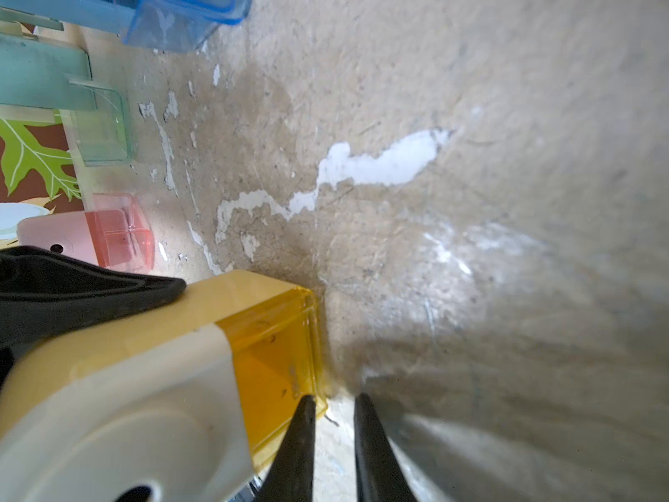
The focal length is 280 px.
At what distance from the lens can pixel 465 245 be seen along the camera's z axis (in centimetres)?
6.4

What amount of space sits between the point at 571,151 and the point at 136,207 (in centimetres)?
29.9

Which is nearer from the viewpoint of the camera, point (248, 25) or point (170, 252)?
point (248, 25)

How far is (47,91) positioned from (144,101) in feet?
0.505

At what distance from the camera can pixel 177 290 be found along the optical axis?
0.106 m

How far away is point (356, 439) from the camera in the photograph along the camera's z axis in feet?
0.279

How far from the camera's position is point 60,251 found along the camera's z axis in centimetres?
24.9

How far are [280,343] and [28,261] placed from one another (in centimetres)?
11.0

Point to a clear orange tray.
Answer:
(274, 360)

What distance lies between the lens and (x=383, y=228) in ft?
0.257

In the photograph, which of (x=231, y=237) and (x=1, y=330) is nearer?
(x=1, y=330)

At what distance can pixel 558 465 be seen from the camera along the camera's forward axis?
0.200 feet

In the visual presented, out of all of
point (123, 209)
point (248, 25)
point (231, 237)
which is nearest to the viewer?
point (248, 25)

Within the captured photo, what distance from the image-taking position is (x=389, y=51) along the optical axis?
0.066 m

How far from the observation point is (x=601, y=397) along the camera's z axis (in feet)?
0.175

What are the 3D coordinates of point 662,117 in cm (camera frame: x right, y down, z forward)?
(4.8, -1.8, 4.1)

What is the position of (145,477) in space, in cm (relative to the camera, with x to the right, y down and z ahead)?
(-4.4, 4.9, 6.5)

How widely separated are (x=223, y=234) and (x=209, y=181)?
26 millimetres
